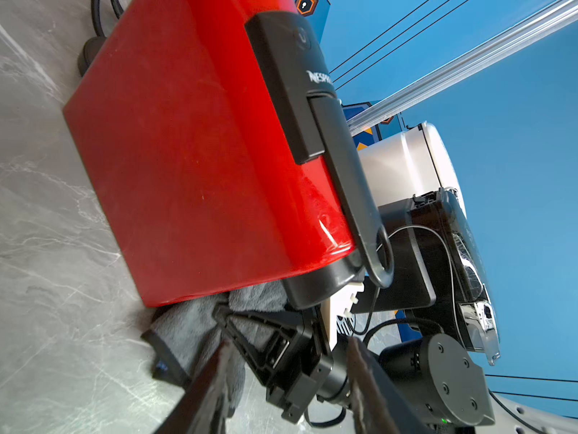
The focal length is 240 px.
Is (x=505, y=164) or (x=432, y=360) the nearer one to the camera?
(x=432, y=360)

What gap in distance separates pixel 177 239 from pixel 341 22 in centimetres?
53.8

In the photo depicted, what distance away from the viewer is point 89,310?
0.192 metres

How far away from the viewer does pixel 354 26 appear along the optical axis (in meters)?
0.507

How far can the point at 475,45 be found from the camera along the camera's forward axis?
629mm

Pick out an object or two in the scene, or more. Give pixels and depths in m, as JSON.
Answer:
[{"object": "grey cloth", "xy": [185, 323], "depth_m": 0.223}]

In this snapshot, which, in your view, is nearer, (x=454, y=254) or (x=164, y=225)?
(x=164, y=225)

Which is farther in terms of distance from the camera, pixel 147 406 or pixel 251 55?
pixel 147 406

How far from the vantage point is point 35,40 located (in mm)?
207

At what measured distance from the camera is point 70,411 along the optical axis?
172 mm

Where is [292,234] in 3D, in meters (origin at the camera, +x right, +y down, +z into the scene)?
(0.002, 0.008, 0.125)

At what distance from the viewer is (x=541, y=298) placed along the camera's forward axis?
58.6cm

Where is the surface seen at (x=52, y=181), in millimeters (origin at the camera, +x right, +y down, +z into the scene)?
(-187, -27, 193)

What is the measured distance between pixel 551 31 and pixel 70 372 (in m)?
1.030

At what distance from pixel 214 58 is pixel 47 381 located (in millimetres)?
223

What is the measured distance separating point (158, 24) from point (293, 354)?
9.59 inches

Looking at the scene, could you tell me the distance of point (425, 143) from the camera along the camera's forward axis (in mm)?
386

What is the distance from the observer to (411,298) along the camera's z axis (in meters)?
0.289
